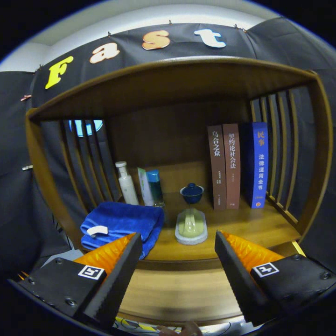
Question: Out of the blue lidded cup at (191, 192) and the folded blue towel at (122, 223), which one is the farther away?
Answer: The blue lidded cup.

Question: Which is nearer to the camera, would you say: the teal bottle at (156, 188) or the countertop at (250, 228)?
Answer: The countertop.

Question: Determine whether the white bottle at (127, 183) is located at a distance greater than 70 cm from the camera. (yes/no)
Answer: No.

Question: What's the distance to the wooden cabinet at (175, 84) from the camera position?
Answer: About 26.0 cm.

Question: What's the depth to point (176, 234)?
Answer: About 31.3 cm.

Question: Please tell me the depth of point (151, 200) as seen from the camera.
Answer: About 49.7 cm.

